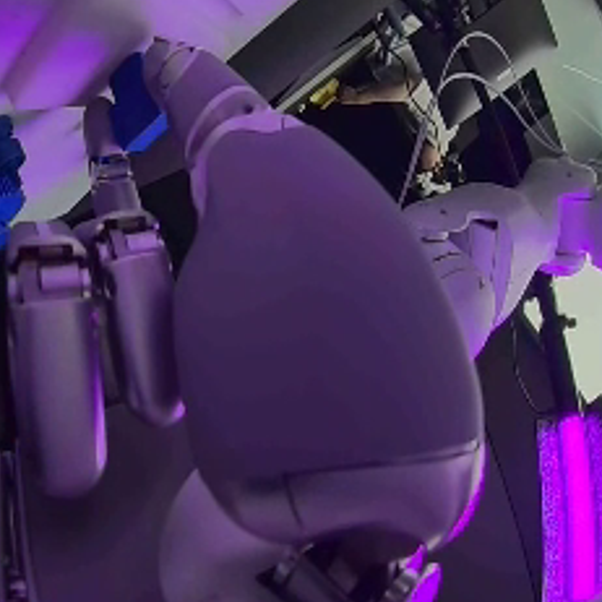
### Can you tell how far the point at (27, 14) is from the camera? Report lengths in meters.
0.057

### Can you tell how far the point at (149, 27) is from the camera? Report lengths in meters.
0.097

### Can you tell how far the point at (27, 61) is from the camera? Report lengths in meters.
0.068

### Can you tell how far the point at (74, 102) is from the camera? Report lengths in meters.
0.102

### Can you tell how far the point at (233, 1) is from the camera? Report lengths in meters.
0.121

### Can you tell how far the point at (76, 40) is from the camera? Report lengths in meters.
0.072

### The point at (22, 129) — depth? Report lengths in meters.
0.100

